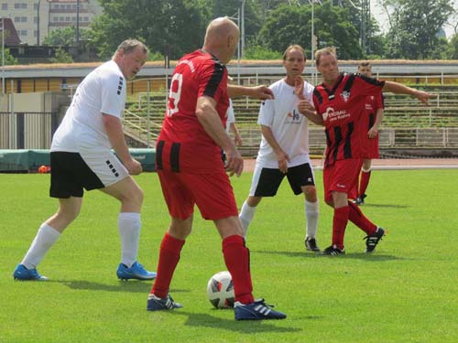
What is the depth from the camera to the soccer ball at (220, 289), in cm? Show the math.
Edge pixels: (220, 271), (220, 308)
Real span across the line of sight ≈ 26.6 cm
Span in pixels = 308 - 271 = 37 px
Focal length ≈ 1140 px
Distance from the camera = focal length × real span / span in pixels = 1140 × 26.6 / 37 = 819.6 cm
